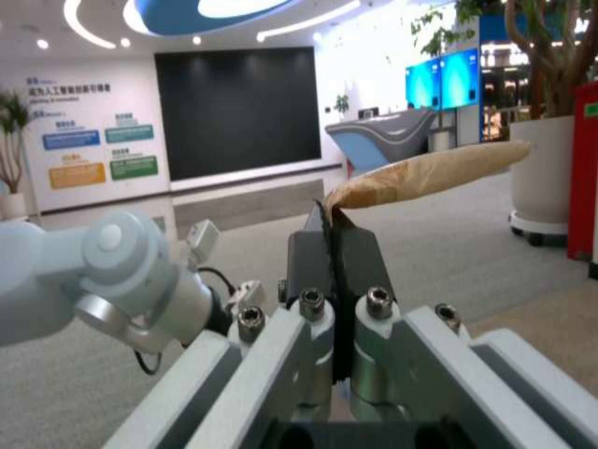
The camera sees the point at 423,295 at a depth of 1.26 m.
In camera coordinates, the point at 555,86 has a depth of 1.56 m.
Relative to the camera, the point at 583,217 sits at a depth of 1.37 m.
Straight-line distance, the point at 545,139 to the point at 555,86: 0.23 m.
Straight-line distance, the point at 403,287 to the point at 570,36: 1.31 m.
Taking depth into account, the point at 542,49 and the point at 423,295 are 1.23 m apart.
